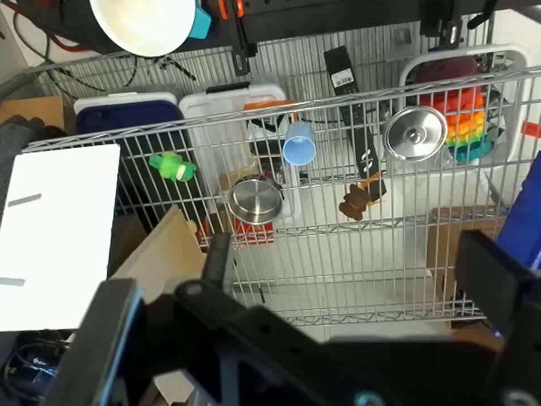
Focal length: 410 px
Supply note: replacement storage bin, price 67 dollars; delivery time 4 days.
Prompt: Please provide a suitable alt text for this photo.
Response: A view past dark gripper parts toward a wire shelf holding small colourful items and metal dishes.

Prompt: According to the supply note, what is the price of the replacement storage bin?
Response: 67 dollars

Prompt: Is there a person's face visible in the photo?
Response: No, there is not.

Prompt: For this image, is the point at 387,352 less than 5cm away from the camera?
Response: no

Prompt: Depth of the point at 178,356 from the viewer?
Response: 11.5cm

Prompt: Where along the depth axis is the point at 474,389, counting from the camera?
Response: 8.1cm

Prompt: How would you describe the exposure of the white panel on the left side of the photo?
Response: The white panel appears very bright and shows little surface detail.

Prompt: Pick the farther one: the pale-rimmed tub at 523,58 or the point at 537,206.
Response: the pale-rimmed tub at 523,58

